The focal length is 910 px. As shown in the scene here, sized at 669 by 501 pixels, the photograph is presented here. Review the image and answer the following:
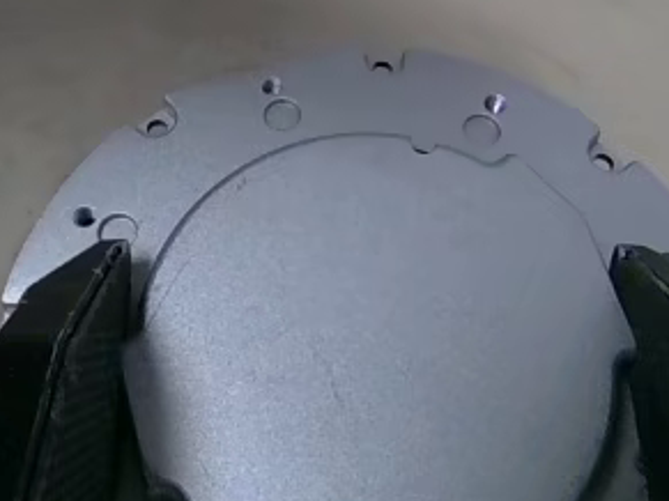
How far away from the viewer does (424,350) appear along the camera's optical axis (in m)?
0.10

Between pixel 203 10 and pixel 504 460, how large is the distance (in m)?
0.09

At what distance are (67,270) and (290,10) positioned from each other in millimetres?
79

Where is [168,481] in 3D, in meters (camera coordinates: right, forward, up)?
(-0.017, 0.092, -0.023)

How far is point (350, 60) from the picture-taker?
0.12 metres

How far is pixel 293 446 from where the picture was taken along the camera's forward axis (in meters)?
0.09

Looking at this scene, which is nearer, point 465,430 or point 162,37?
point 465,430

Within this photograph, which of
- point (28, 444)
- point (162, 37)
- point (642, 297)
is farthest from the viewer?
point (162, 37)

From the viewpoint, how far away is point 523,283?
0.10 meters

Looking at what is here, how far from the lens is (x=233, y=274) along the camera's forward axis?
102 mm

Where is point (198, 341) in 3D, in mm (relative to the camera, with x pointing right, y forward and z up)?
(-15, 99, -10)

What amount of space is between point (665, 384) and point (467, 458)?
2.1 centimetres

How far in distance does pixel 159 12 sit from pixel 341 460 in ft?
0.30

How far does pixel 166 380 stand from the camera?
97mm

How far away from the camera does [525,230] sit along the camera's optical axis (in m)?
0.11

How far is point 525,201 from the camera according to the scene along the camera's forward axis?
0.11 meters

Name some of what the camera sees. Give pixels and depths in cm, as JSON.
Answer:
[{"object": "lid", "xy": [366, 355], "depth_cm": 9.9}]
